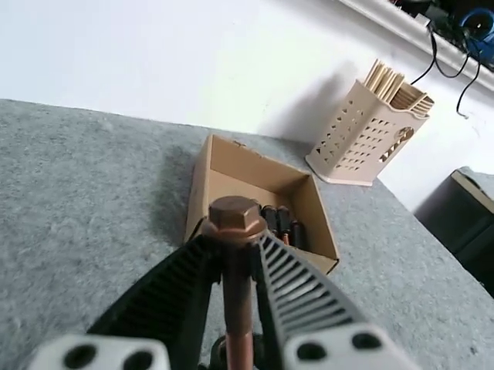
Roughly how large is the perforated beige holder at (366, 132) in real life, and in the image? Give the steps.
Real size ≈ 15.5 cm
Opposite edges: (337, 182), (389, 104)
Size in pixels = √((389 − 337)² + (182 − 104)²) = 94 px
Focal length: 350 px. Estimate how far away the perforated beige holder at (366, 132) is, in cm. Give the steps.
Depth = focal length × real size ÷ size in pixels = 350 × 15.5 ÷ 94 = 57.7 cm
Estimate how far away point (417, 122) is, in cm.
57.4
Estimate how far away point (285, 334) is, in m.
0.076
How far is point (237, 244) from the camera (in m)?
0.108
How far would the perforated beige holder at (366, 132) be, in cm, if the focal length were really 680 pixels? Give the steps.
Depth = focal length × real size ÷ size in pixels = 680 × 15.5 ÷ 94 = 112.1 cm
